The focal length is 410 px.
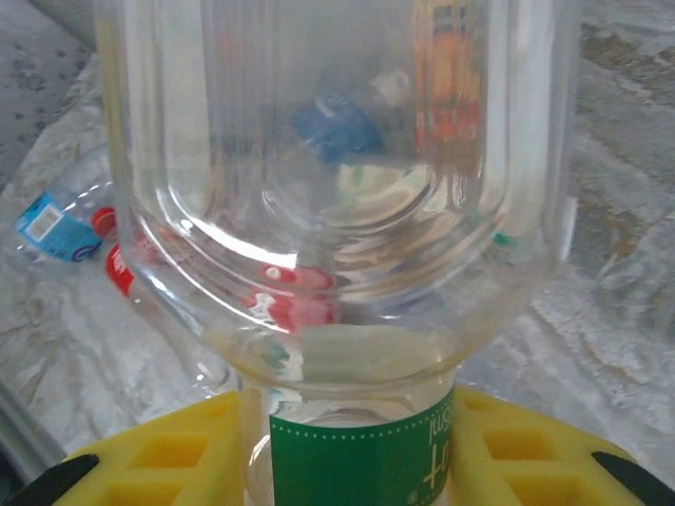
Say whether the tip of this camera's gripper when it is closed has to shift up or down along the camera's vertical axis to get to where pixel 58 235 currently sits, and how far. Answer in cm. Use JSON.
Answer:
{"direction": "up", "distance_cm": 5.3}

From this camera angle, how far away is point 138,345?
38.6 cm

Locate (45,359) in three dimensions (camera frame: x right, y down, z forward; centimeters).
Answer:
(-30.9, 11.3, 43.0)

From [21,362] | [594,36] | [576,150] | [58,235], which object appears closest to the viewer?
[576,150]

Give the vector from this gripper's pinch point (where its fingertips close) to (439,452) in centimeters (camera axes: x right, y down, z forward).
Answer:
(1.5, -0.3, -2.8)

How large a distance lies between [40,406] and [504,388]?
1.439 feet

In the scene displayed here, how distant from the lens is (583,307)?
0.256 m

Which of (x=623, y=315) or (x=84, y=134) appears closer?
(x=623, y=315)

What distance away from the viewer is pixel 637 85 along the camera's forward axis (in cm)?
28.9

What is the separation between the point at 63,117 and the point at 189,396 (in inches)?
18.75

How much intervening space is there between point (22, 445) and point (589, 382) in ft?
1.651

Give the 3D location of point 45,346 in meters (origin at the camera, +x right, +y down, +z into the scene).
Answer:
(-0.315, 0.100, 0.437)

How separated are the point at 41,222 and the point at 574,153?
474 millimetres

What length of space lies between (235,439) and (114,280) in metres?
0.322

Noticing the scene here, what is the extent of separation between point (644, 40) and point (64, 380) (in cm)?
58.4

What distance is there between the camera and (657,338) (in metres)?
0.237

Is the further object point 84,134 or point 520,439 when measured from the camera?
point 84,134

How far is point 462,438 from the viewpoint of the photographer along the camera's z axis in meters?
0.067

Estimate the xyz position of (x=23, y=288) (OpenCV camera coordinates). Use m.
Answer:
(-0.376, 0.042, 0.486)

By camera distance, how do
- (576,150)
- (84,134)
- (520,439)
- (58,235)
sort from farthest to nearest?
1. (84,134)
2. (58,235)
3. (576,150)
4. (520,439)

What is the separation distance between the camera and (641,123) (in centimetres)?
27.9

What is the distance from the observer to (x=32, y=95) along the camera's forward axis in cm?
61.8

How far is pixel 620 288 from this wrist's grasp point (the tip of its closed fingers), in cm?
23.5

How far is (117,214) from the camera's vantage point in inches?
16.15

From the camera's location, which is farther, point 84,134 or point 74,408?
point 84,134

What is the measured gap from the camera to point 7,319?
477mm

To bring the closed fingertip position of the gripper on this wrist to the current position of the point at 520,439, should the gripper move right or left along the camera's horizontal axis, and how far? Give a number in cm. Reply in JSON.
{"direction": "right", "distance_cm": 3.0}
